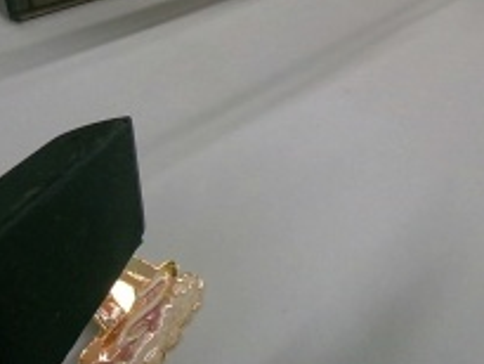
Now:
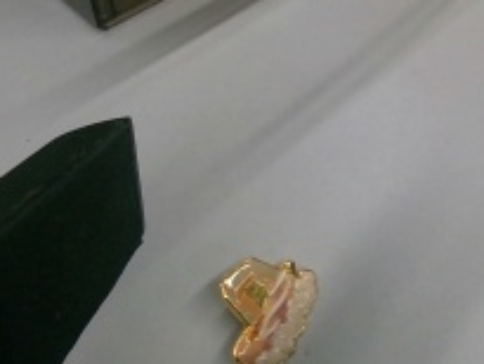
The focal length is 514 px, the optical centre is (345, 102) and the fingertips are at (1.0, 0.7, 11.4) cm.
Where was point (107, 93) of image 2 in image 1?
[5, 81]
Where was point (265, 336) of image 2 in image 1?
[125, 344]
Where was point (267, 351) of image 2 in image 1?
[125, 361]
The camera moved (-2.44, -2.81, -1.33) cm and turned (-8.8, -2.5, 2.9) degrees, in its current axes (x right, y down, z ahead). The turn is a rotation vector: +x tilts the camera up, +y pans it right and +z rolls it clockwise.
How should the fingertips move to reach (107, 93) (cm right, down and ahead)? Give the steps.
Match in image 1: (5, 81)
Lens distortion: small
With the camera's turn undone = (5, 81) rotated by (8.8, 2.5, -2.9) degrees = (29, 19)
Shift in x = 29 - 107 = -78 px
Pixels from centre = 29 - 345 = -316 px
Depth = (focal length × move right - pixels from centre × move ahead) / shift = (514 × (-2.44) - (-316) × (-1.33)) / (-78) = (-1254.16 - 420.28) / (-78) = -1674.44 / (-78) = 21.5 cm
Right of the camera = (x - centre x) × depth / focal length = (107 - 345) × 21.5 / 514 = -10.0 cm
Down from the camera = (y - centre y) × depth / focal length = (93 - 102) × 21.5 / 514 = -0.4 cm
Offset = (right, down, depth) - fingertips = (-10.0, -0.4, 21.5) - (1.0, 0.7, 11.4) = (-11.0, -1.1, 10.1) cm
Would closing now pinch that exact spot? no
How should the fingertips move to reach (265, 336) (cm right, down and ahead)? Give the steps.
Match in image 1: (125, 344)
Lens distortion: small
With the camera's turn undone = (125, 344) rotated by (8.8, 2.5, -2.9) degrees = (172, 260)
Shift in x = 172 - 265 = -93 px
Pixels from centre = 172 - 345 = -173 px
Depth = (focal length × move right - pixels from centre × move ahead) / shift = (514 × (-2.44) - (-173) × (-1.33)) / (-93) = (-1254.16 - 230.09) / (-93) = -1484.25 / (-93) = 16.0 cm
Right of the camera = (x - centre x) × depth / focal length = (265 - 345) × 16.0 / 514 = -2.5 cm
Down from the camera = (y - centre y) × depth / focal length = (336 - 102) × 16.0 / 514 = 7.3 cm
Offset = (right, down, depth) - fingertips = (-2.5, 7.3, 16.0) - (1.0, 0.7, 11.4) = (-3.5, 6.6, 4.6) cm
Would closing now pinch that exact spot? no
